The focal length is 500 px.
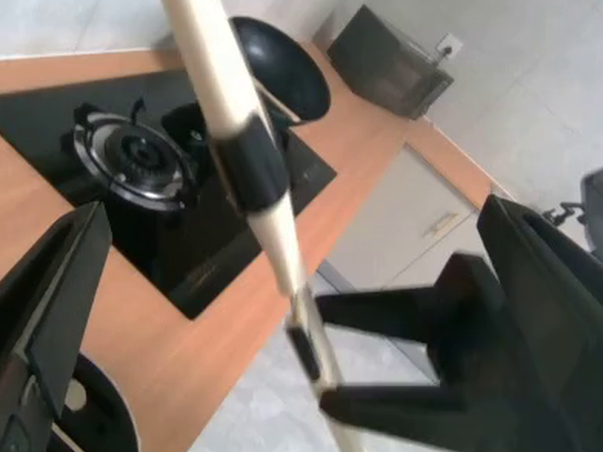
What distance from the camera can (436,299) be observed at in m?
0.238

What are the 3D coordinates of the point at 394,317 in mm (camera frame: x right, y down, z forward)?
(42, 42, 236)

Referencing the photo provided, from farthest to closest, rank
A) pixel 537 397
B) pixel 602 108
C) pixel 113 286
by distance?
pixel 602 108, pixel 113 286, pixel 537 397

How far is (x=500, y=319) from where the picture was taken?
20.9 cm

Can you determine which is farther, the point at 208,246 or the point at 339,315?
the point at 208,246

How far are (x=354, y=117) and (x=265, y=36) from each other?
18.61 inches

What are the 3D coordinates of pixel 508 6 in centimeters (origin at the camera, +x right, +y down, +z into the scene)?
(73.7, -78.8, 188.2)

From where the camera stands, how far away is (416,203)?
6.605ft

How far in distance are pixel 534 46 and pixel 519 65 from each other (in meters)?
0.076

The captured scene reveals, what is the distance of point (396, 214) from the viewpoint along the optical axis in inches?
80.96

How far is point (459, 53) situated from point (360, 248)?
0.851 meters

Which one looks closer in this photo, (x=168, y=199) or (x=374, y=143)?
(x=168, y=199)

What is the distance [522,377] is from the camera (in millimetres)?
195

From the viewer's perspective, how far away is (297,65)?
112.8 centimetres

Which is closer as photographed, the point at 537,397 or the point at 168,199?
the point at 537,397

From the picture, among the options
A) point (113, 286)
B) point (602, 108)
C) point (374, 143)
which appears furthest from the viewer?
point (602, 108)

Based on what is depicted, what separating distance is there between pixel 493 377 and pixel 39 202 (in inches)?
20.99

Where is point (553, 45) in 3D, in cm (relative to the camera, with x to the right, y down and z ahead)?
(89.2, -64.5, 188.0)

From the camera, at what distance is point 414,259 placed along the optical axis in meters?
2.103

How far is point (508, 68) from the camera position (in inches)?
76.86

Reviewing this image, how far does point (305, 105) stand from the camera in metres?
1.061

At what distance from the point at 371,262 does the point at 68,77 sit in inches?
63.06

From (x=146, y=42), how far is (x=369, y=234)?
134.5 cm
